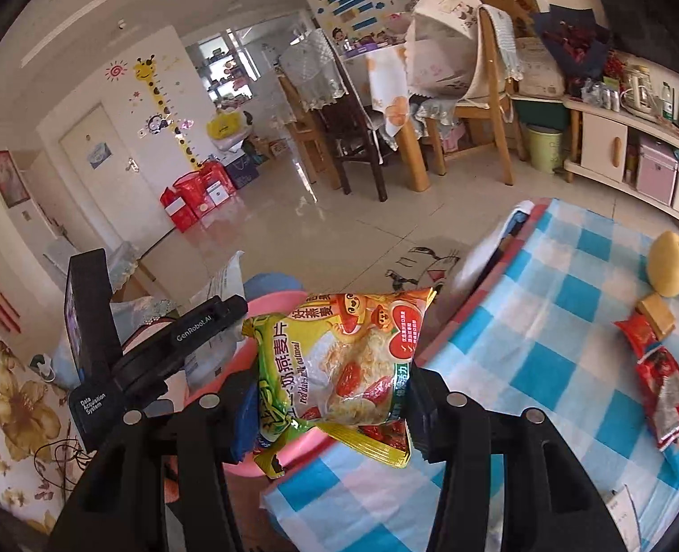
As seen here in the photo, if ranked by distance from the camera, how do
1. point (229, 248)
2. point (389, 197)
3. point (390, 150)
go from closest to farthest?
1. point (390, 150)
2. point (389, 197)
3. point (229, 248)

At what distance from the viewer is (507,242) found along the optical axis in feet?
1.15

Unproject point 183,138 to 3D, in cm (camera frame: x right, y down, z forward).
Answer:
(-176.8, -157.0, 248.3)

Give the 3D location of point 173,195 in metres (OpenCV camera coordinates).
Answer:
(-1.752, -0.859, 2.449)

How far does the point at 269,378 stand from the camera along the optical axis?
92 mm

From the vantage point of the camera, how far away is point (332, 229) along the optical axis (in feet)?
4.75

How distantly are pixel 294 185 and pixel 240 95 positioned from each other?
234.4 centimetres

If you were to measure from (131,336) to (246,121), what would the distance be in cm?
287.3

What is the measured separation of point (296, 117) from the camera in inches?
55.95

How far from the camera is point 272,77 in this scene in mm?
1274

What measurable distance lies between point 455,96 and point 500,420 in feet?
4.82

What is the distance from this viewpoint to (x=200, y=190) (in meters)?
2.52

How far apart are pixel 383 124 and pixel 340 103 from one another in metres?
0.24

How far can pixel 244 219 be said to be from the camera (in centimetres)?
209.1

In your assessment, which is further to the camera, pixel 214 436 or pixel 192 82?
pixel 192 82

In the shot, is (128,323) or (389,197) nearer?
(128,323)

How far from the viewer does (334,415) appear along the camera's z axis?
0.297 feet

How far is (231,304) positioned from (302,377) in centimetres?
13.6

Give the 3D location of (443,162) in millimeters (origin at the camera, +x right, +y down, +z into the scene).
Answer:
(598, -651, 1401)

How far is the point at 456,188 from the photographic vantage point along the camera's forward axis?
130.3cm

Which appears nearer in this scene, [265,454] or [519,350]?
[265,454]

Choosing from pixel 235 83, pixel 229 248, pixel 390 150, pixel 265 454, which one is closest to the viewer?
pixel 265 454

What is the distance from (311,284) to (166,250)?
2.13 meters
